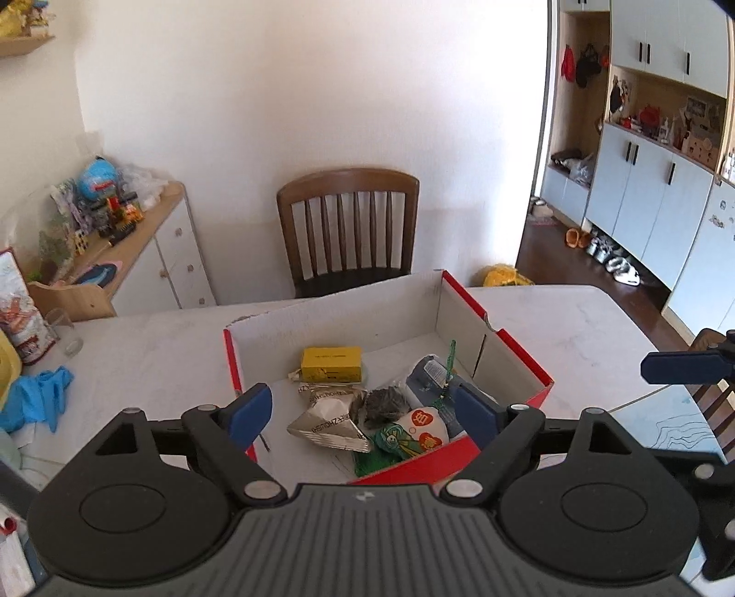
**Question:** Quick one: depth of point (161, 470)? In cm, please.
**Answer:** 5.9 cm

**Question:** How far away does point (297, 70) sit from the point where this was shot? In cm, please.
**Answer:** 84.3 cm

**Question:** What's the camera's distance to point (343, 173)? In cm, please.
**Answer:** 101.6 cm

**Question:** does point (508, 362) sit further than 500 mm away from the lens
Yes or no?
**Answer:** no

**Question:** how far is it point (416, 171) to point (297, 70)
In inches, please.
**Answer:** 20.7 in

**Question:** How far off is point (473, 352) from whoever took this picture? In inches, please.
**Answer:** 16.1 in

